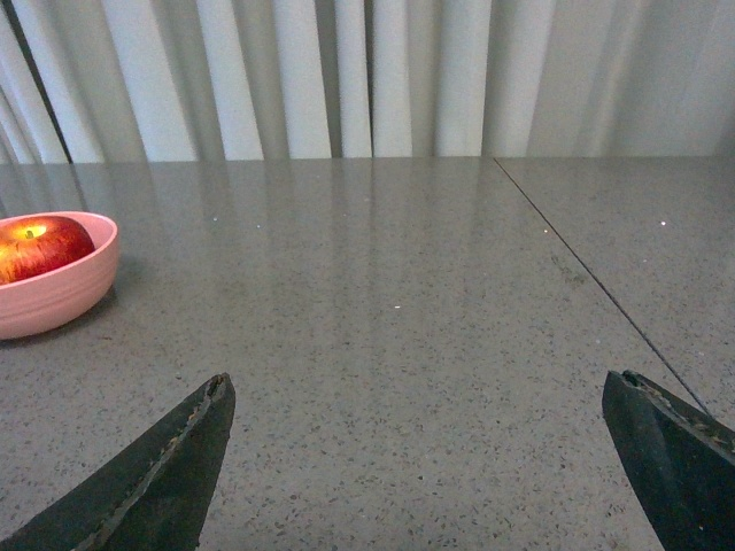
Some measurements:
Which way is the bowl @ x=37, y=304 from the fingertips, left or right, and how far? Reply in plain English. Answer: Seen from the wrist camera, the bowl @ x=37, y=304 is offset from the fingertips by 22.3 cm to the left.
Tell me the gap between the fingertips and the apple @ x=37, y=243. Reply in plain English. Answer: The distance separating the apple @ x=37, y=243 from the fingertips is 34.4 cm.
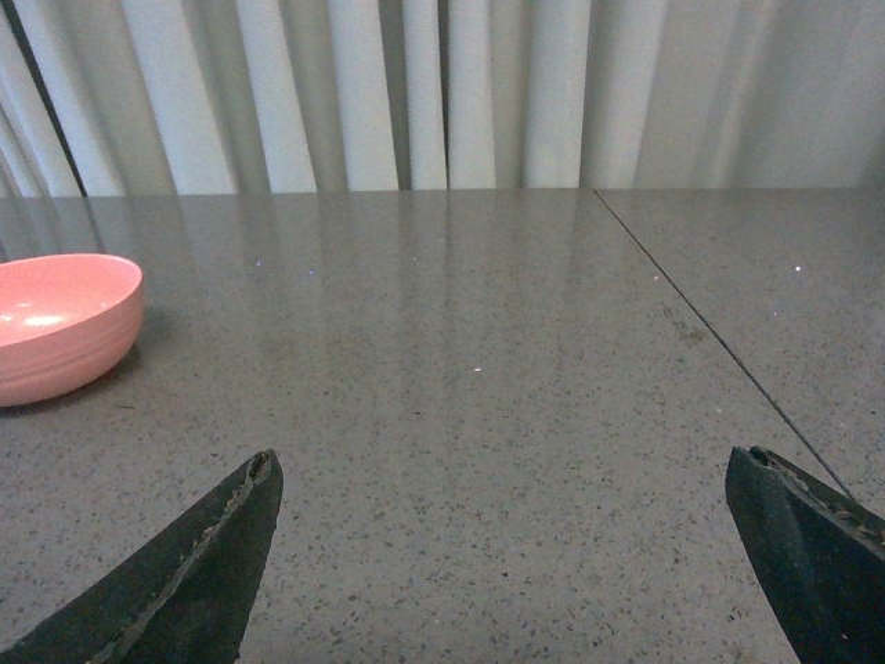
Which way is the bowl @ x=72, y=307 from the fingertips, left or right, and how far? Reply in plain English. Answer: Seen from the wrist camera, the bowl @ x=72, y=307 is offset from the fingertips by 27.2 cm to the left.
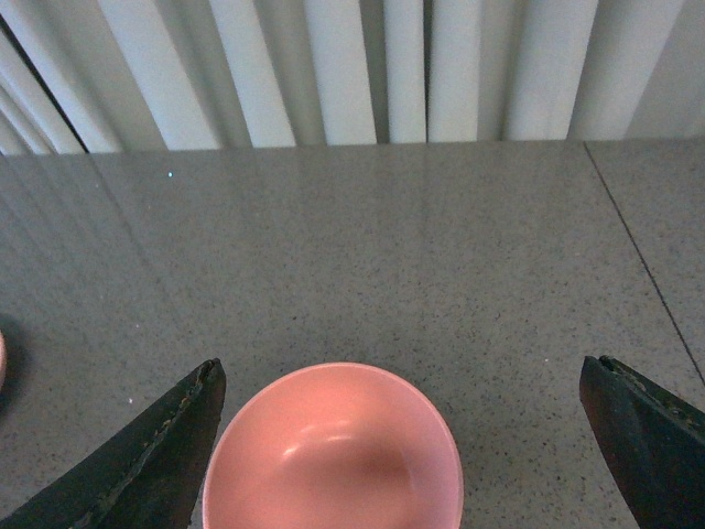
Which way is the bowl @ x=342, y=446 from the fingertips, left or right, and how far? Reply in plain English. Answer: Seen from the wrist camera, the bowl @ x=342, y=446 is offset from the fingertips by 1.6 cm to the left.
